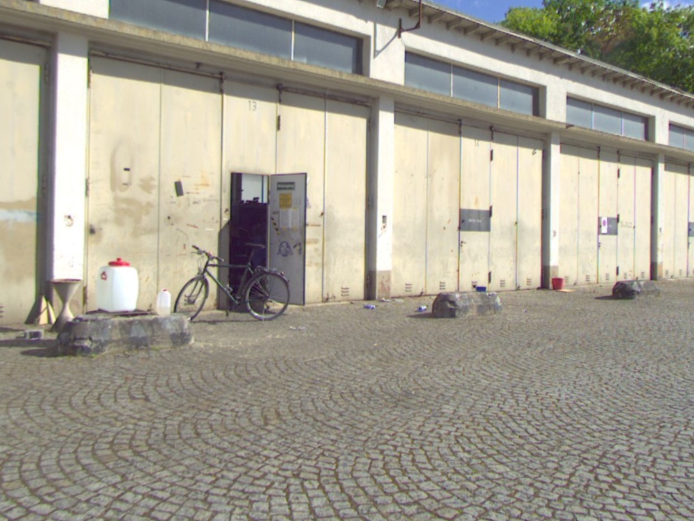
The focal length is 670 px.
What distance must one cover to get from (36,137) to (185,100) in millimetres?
2307

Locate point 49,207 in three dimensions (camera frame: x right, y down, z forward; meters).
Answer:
(-3.96, -0.67, 8.73)

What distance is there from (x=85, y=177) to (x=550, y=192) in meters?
11.6

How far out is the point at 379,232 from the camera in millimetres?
12769

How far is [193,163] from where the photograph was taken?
10119 mm

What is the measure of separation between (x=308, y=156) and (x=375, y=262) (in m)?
2.43

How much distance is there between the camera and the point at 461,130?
47.5ft

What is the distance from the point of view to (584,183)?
59.0ft

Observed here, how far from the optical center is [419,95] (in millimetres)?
13248

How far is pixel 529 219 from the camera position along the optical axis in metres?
16.2

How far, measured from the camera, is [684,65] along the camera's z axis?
3164 centimetres

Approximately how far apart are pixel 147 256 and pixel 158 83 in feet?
8.04

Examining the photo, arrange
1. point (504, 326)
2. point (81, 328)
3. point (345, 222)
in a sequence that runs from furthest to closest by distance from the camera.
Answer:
point (345, 222) > point (504, 326) > point (81, 328)

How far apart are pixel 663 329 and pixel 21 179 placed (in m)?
9.14

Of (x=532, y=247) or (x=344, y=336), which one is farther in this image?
(x=532, y=247)

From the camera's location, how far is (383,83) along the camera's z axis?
12215mm

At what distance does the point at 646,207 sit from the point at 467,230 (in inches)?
331

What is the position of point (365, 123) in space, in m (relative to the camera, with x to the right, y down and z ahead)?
(0.34, -2.47, 12.54)

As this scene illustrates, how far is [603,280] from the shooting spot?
741 inches

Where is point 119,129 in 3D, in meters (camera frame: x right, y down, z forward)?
(-3.22, -1.78, 9.31)

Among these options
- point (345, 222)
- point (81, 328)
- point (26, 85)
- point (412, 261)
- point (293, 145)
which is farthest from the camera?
point (412, 261)

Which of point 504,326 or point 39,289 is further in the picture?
point 504,326

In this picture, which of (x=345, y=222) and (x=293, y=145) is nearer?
(x=293, y=145)
